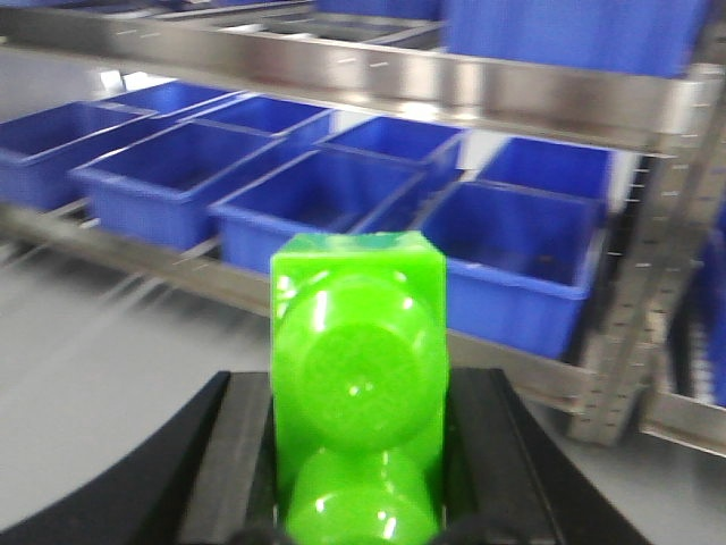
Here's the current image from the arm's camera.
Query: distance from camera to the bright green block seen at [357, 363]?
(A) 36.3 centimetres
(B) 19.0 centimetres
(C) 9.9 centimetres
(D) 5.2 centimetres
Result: C
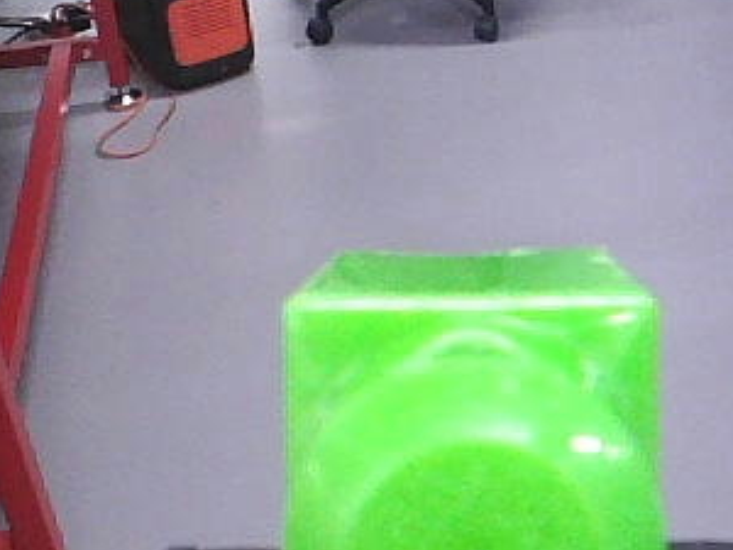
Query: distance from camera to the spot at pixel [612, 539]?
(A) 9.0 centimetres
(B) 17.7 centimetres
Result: A
